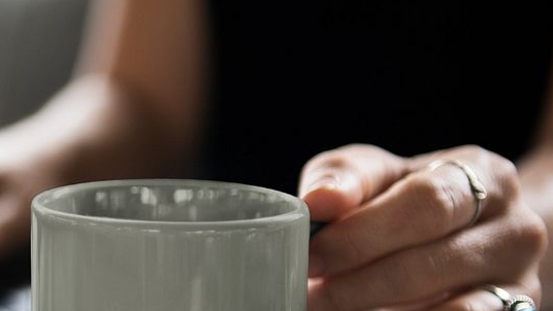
In camera coordinates, the mug rim @ (166, 223) has a depth of 48.3cm.
The distance from the mug rim @ (166, 223) to pixel (368, 278) is 10.7cm.
Of pixel (368, 278) and pixel (244, 261), nearest the camera position is pixel (244, 261).
From the lens, pixel (65, 290) is about 49.9cm away.
Seen from the camera, pixel (323, 270) lies at a depth of 55.7cm.
The Euclidean distance from pixel (65, 290) to pixel (323, 270) measures 10.4cm.
